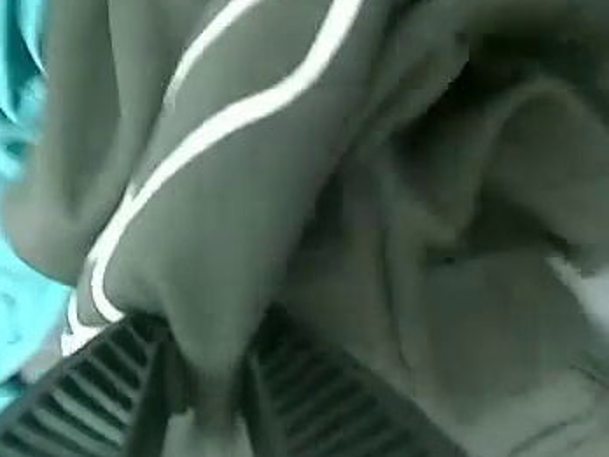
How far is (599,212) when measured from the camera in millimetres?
153

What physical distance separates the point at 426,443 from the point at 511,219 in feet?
0.222

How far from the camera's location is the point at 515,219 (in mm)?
155

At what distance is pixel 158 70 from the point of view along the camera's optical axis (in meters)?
0.134

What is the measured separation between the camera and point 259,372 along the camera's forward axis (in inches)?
4.46

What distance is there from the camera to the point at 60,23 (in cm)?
14.2

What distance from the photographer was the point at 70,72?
14.2 centimetres

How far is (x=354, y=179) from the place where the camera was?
0.137m

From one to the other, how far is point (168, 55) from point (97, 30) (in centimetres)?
1.9

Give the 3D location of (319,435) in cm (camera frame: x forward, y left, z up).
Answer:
(10.0, -0.2, -2.5)

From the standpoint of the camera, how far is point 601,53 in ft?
0.473

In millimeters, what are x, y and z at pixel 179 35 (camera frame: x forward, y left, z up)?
(133, 21, 33)

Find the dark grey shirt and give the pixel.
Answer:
[434,104]

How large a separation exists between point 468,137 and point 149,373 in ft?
0.226
